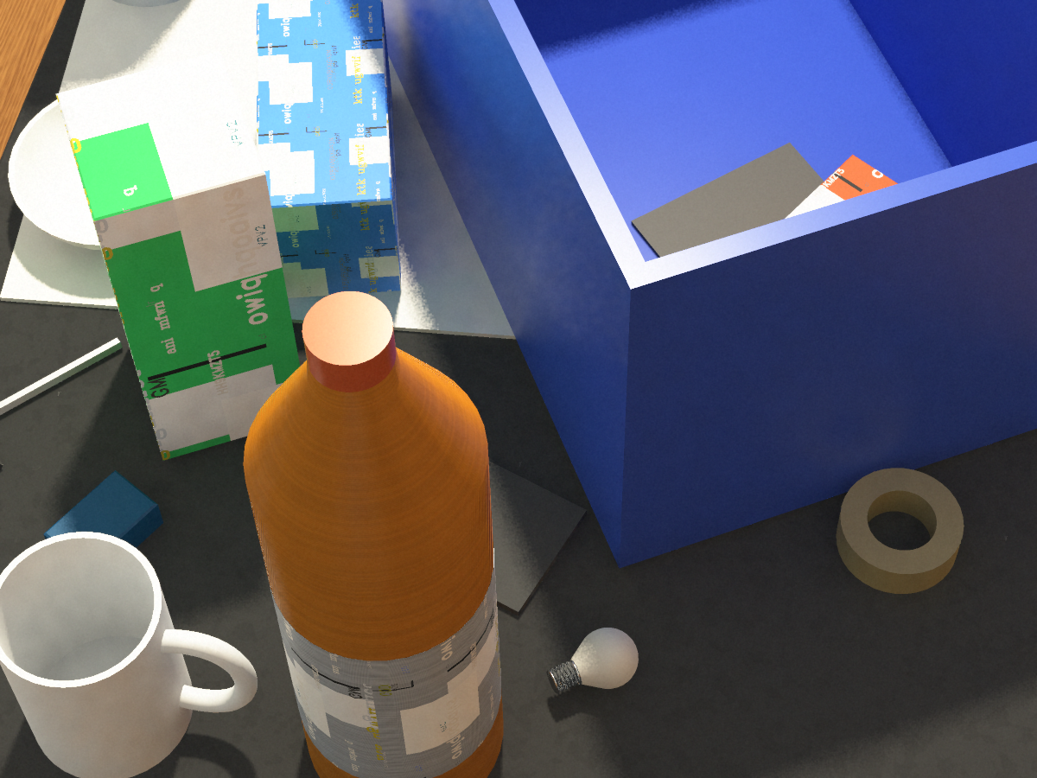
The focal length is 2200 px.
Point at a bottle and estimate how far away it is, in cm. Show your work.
Location: (379, 552)
Edge pixels: (260, 543), (492, 530)
Apparent size = sqrt((492 - 260)^2 + (543 - 530)^2) = 232 px
Actual size ≈ 8.6 cm
Distance from the camera = focal length * actual size / apparent size = 2200 * 8.6 / 232 = 81.6 cm
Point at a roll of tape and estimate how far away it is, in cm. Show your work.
Location: (908, 500)
Edge pixels: (881, 589), (917, 471)
Apparent size = sqrt((917 - 881)^2 + (589 - 471)^2) = 123 px
Actual size ≈ 6.0 cm
Distance from the camera = focal length * actual size / apparent size = 2200 * 6.0 / 123 = 107.3 cm
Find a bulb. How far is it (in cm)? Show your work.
Location: (598, 662)
Edge pixels: (590, 633), (594, 686)
Apparent size = sqrt((594 - 590)^2 + (686 - 633)^2) = 53 px
Actual size ≈ 2.4 cm
Distance from the camera = focal length * actual size / apparent size = 2200 * 2.4 / 53 = 99.6 cm
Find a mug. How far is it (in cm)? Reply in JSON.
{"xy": [88, 631], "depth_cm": 100.0}
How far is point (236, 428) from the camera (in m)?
1.06
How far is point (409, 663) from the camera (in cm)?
83.6
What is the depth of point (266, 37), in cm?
111.1
